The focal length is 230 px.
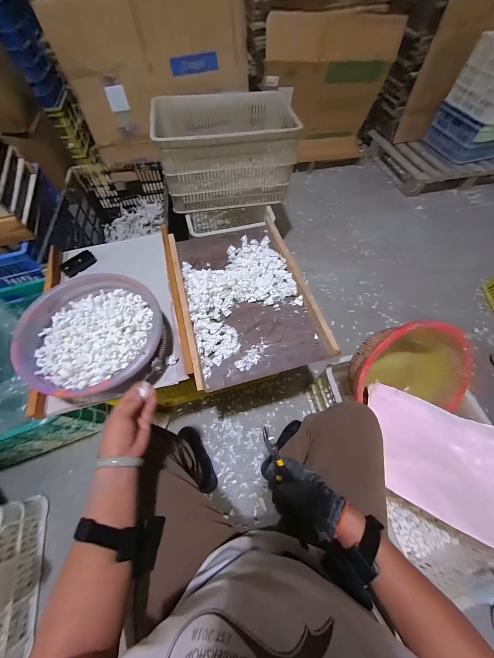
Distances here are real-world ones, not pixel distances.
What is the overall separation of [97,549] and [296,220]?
1.726 m

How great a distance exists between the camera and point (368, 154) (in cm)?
202.6

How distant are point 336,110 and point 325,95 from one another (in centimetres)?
15.6

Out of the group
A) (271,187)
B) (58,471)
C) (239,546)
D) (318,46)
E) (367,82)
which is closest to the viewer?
(239,546)

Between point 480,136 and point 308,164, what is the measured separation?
1.144 m

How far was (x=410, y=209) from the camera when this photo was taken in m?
1.665

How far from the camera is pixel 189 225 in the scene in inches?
42.49

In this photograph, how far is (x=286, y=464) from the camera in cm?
41.9

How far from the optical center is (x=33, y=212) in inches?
36.69

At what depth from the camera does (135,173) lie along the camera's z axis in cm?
116.1

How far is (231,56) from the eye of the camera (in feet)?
4.215

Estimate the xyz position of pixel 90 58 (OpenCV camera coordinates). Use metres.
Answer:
(-0.776, -1.340, 1.135)

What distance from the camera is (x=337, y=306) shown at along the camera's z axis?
1254 millimetres

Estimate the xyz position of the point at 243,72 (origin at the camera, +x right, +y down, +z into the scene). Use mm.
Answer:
(-19, -1552, 1385)

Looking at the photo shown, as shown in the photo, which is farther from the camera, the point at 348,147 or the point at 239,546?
the point at 348,147

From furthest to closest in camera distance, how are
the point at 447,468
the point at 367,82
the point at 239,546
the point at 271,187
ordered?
the point at 367,82 → the point at 271,187 → the point at 447,468 → the point at 239,546

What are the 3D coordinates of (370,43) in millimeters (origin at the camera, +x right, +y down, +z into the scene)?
(723, -1677, 1345)

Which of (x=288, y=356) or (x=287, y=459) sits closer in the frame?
(x=287, y=459)

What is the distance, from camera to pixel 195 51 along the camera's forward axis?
120.9cm

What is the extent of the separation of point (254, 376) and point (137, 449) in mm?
335

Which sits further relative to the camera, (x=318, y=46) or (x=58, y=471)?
(x=318, y=46)

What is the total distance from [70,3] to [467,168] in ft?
7.973

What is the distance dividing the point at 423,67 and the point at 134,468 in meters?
2.614
